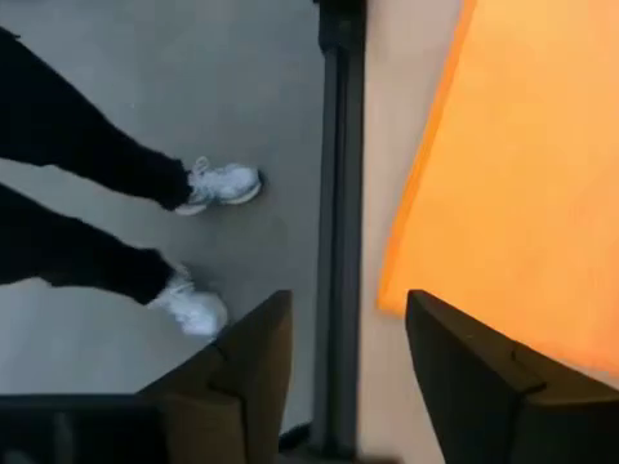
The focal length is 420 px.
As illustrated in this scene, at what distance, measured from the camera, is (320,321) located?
181 mm

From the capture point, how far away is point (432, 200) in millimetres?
177

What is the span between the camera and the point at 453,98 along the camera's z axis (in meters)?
0.18

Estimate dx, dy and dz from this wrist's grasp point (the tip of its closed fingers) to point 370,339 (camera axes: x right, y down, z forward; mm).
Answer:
(13, 26, 65)

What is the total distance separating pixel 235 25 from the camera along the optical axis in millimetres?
1015

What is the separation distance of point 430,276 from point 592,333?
6.1 centimetres

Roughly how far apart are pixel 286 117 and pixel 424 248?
78.6cm

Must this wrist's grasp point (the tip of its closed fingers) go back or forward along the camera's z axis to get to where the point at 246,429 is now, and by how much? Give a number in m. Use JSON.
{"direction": "back", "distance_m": 0.048}

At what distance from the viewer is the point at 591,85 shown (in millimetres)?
166

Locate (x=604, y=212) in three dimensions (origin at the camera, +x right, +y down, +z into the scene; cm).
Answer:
(11.2, -0.8, 15.5)

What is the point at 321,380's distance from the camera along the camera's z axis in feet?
0.57

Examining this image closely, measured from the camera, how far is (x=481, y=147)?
0.575 ft

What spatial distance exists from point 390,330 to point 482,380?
0.10 meters

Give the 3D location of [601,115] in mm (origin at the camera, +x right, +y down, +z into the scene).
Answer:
(116, -46, 163)

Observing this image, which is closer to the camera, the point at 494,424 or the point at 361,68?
the point at 494,424

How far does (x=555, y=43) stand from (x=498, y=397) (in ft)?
0.56

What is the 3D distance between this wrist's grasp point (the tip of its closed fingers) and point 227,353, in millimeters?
47

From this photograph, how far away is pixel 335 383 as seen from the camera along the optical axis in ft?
0.57

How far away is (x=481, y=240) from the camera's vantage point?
168 millimetres

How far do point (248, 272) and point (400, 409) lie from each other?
72.1 cm

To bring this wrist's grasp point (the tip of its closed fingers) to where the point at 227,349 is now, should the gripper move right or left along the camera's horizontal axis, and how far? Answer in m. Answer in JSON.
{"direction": "left", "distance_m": 0.027}

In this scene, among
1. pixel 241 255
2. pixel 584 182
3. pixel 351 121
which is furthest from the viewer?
pixel 241 255

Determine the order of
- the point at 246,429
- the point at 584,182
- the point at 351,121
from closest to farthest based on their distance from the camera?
the point at 246,429 < the point at 584,182 < the point at 351,121

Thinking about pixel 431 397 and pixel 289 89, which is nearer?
pixel 431 397

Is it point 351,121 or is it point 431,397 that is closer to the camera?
point 431,397

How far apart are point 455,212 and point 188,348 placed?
2.611 ft

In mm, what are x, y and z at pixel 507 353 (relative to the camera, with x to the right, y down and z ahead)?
(34, 21, 70)
